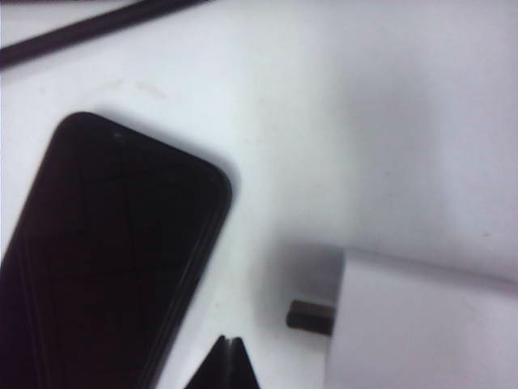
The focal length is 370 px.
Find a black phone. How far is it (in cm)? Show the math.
Position in the image: (113, 259)
Edges: (12, 236), (187, 308)
Span in the image = √((187 − 12)² + (308 − 236)²) = 189 px
Real span ≈ 8.5 cm
Distance from the camera = focal length × real span / span in the image = 370 × 8.5 / 189 = 16.6 cm
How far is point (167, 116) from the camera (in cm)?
16.5
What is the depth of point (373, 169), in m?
0.147
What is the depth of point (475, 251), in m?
0.138
